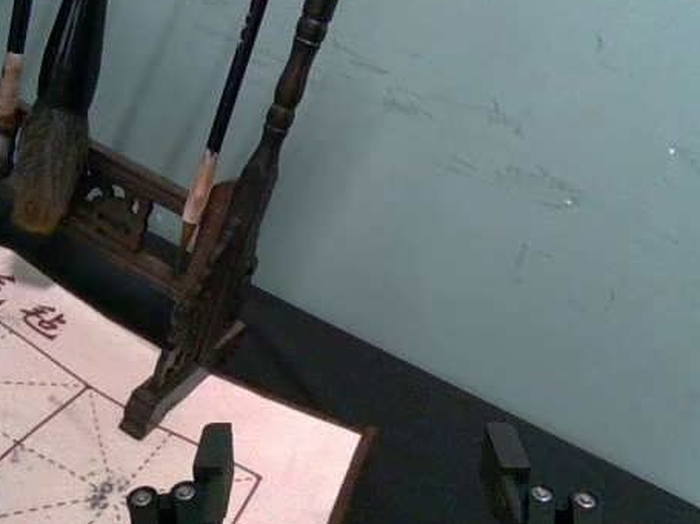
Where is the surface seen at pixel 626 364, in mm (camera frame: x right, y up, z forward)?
(180, -67, 400)

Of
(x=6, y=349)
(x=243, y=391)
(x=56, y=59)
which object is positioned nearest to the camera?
(x=56, y=59)

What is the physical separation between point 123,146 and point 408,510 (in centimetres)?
31.9

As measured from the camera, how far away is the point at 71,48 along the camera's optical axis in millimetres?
269

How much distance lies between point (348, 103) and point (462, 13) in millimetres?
88

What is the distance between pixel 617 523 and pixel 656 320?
0.413 feet

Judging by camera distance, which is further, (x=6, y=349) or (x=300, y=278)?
(x=300, y=278)

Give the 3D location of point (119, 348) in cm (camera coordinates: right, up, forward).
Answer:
(-13.0, -4.9, 33.8)

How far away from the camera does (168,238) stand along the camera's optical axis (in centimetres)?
43.3

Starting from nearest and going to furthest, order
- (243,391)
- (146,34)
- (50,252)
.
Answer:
(243,391)
(50,252)
(146,34)

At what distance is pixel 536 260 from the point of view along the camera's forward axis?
39.2 centimetres

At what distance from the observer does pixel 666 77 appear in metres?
0.339

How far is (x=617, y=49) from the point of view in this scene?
0.340 metres

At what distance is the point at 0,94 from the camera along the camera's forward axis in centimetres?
30.0

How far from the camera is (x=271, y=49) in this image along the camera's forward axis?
39.4 cm

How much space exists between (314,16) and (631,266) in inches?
9.95

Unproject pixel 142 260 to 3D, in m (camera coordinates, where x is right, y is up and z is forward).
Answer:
(-0.111, 0.001, 0.319)

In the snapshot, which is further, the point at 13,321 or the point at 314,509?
the point at 13,321

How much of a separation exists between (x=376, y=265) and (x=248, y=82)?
152 millimetres

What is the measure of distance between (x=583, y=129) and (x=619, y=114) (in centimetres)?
2.0

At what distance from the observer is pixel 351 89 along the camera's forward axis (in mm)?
386

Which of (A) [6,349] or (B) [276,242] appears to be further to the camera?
(B) [276,242]

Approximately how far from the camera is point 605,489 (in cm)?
39.4
